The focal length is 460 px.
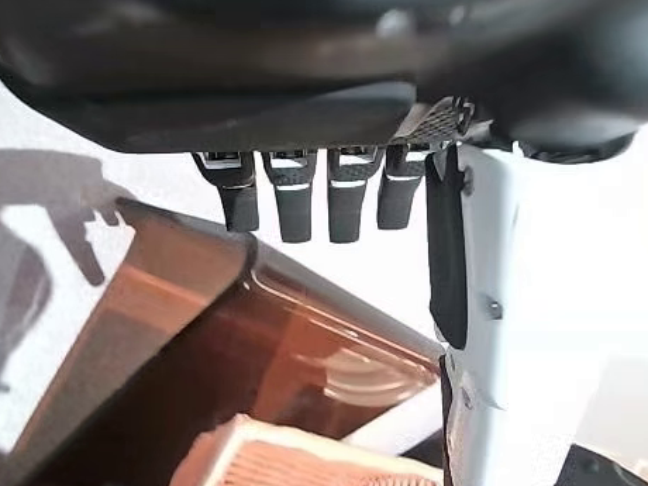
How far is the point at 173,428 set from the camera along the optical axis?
0.378 metres

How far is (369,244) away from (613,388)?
924 millimetres

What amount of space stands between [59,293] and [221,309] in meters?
0.341

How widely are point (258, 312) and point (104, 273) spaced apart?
1.128 feet

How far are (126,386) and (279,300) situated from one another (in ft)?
0.457

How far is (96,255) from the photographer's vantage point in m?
0.553

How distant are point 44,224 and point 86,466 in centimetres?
27.5

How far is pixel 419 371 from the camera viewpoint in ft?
1.413

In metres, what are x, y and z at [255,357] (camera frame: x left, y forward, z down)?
(0.051, 0.338, 0.086)

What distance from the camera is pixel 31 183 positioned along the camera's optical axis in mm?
509

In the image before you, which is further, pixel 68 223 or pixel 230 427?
pixel 68 223

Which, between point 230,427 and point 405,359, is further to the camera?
point 405,359

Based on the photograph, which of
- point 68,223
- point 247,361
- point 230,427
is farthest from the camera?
point 68,223

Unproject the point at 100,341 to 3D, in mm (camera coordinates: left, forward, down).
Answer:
(277, 557, 123)

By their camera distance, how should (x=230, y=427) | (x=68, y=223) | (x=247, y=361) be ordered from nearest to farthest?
(x=230, y=427)
(x=247, y=361)
(x=68, y=223)

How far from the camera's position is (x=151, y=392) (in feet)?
1.100

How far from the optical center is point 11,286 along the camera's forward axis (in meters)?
0.497

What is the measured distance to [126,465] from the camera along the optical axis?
1.306ft

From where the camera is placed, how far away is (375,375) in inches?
16.37

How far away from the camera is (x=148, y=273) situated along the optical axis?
59.6 cm

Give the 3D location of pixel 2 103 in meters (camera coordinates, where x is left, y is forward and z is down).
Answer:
(0.343, 0.491, -0.148)

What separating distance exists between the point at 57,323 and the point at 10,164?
0.184 m

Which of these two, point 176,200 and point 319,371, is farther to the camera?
point 176,200
